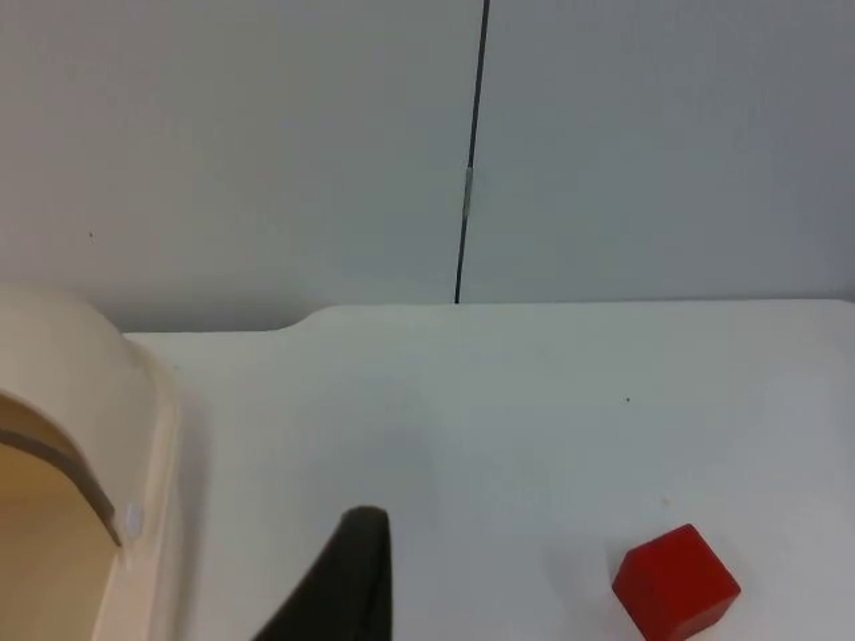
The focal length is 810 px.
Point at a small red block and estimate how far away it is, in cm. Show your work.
Location: (675, 588)
Endpoints: (629, 615), (716, 557)
Size in the image = √((716 - 629)² + (615 - 557)²) = 105 px
Actual size ≈ 6.6 cm
Distance = focal length · actual size / size in the image = 810 · 6.6 / 105 = 50.9 cm
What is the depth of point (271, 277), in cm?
67.2
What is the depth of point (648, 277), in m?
0.699
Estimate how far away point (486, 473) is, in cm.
58.8
